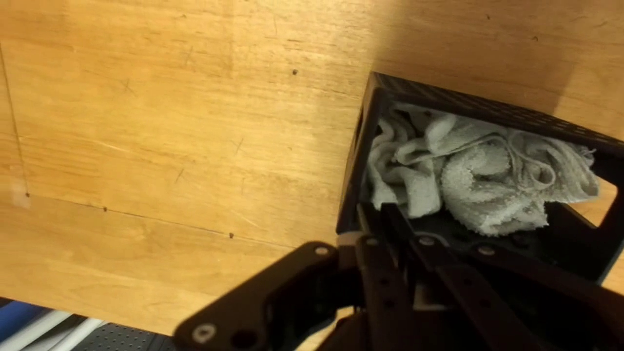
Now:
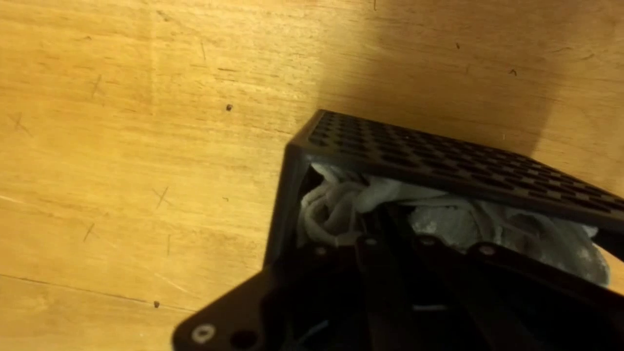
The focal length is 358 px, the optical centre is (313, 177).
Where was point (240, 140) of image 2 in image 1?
[303, 99]
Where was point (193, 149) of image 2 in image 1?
[265, 107]
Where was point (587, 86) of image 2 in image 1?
[600, 49]
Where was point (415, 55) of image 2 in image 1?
[451, 25]
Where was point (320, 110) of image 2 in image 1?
[373, 72]
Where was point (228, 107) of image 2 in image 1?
[294, 72]
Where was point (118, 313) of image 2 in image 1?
[200, 242]
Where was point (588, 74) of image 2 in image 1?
[601, 39]
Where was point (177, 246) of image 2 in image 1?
[249, 187]
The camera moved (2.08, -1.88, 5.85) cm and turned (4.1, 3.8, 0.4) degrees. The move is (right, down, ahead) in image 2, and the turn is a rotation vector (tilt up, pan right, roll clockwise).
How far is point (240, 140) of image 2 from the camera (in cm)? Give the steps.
Same point in image 1: (303, 99)
Lens distortion: small
Corrected for the turn = (303, 99) rotated by (-4.1, -3.8, -0.4) degrees = (279, 125)
Disparity in x = 279 - 240 = 39 px
Pixels from centre = 279 - 313 = -34 px
Depth = (focal length · move right - pixels from centre · move ahead) / disparity = (358 · 2.08 - (-34) · 5.85) / 39 = (744.64 - (-198.9)) / 39 = 943.54 / 39 = 24.2 cm
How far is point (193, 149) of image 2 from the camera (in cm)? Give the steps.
Same point in image 1: (265, 107)
Lens distortion: small
Corrected for the turn = (265, 107) rotated by (-4.1, -3.8, -0.4) degrees = (241, 133)
Disparity in x = 241 - 193 = 48 px
Pixels from centre = 241 - 313 = -72 px
Depth = (focal length · move right - pixels from centre · move ahead) / disparity = (358 · 2.08 - (-72) · 5.85) / 48 = (744.64 - (-421.2)) / 48 = 1165.84 / 48 = 24.3 cm
